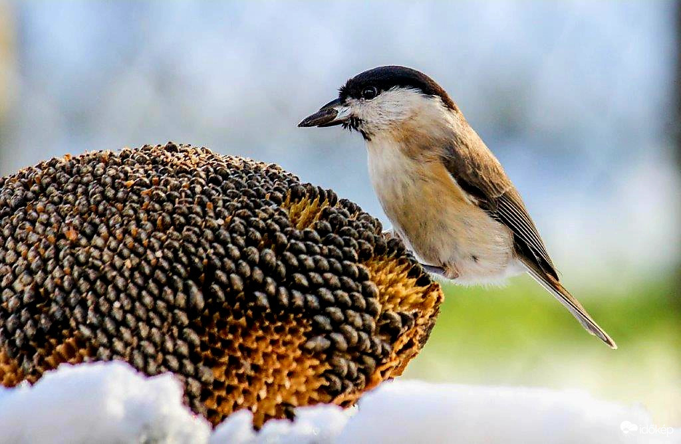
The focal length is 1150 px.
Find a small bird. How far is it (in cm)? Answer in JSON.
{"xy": [443, 183], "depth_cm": 33.2}
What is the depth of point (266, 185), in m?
0.260
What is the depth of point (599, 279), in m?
0.484
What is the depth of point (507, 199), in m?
0.362
